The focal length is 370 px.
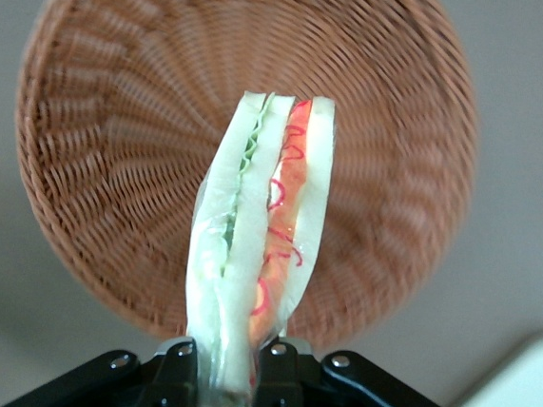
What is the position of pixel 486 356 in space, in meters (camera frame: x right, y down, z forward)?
(0.193, 0.137, 0.330)

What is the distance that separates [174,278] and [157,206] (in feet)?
0.193

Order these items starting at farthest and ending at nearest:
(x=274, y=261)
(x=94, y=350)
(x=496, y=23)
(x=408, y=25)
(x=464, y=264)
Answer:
(x=94, y=350) → (x=464, y=264) → (x=496, y=23) → (x=408, y=25) → (x=274, y=261)

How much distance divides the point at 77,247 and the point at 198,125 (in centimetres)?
12.3

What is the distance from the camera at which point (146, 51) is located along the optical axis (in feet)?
0.848

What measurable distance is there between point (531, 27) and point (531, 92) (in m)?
0.045

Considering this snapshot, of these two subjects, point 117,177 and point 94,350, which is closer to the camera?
point 117,177

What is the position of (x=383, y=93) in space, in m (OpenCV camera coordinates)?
(0.079, -0.078, 0.260)

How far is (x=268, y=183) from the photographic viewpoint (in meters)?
0.145

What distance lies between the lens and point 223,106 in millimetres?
272

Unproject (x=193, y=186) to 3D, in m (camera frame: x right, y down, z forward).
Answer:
(-0.061, -0.013, 0.286)

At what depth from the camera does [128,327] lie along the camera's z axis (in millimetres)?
334

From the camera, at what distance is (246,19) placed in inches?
9.96

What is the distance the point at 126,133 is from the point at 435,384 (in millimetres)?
347

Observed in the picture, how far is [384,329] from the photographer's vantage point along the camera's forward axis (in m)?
0.326

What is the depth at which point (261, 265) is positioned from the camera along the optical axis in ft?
0.431

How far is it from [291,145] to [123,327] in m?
0.268

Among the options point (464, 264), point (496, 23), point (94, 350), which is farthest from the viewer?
point (94, 350)

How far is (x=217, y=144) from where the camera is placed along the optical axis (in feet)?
0.917

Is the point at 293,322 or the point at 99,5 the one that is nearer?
the point at 99,5

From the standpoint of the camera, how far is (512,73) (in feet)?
0.874

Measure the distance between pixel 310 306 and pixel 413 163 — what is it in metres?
0.130
